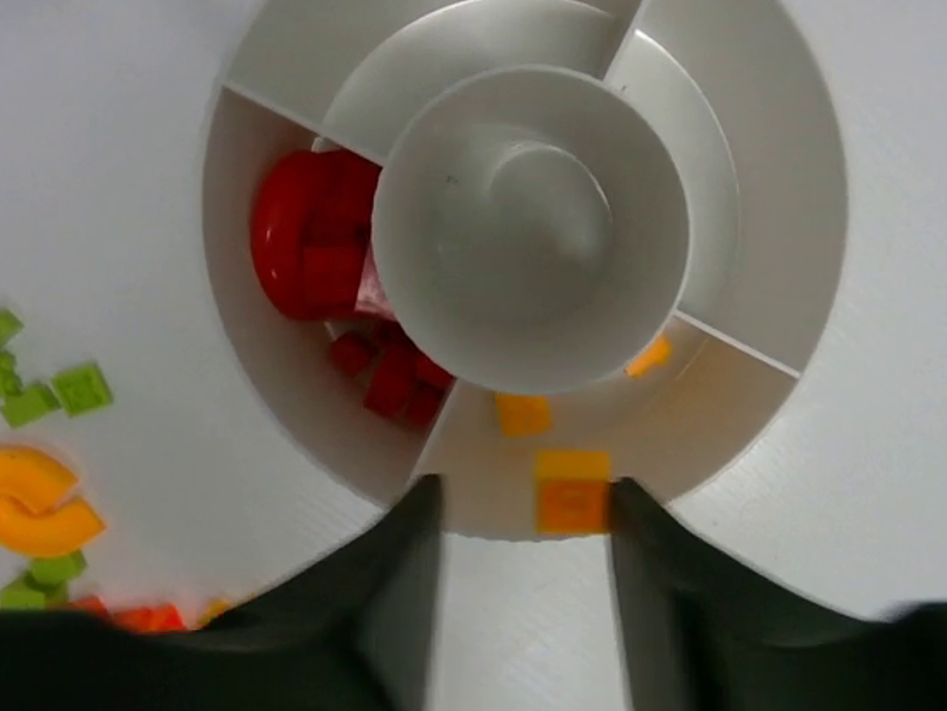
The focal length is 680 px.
Suppose the tiny orange plastic brick at (570, 477) stays put and the green brick at (81, 386) gets nudged toward it. Seen from the camera, does the green brick at (81, 386) slide right or left?
Answer: Right.
If the image were spun a whole turn in its own plane, would the green brick at (81, 386) lie to the left or right of the tiny orange plastic brick at (570, 477)?
Answer: Left.
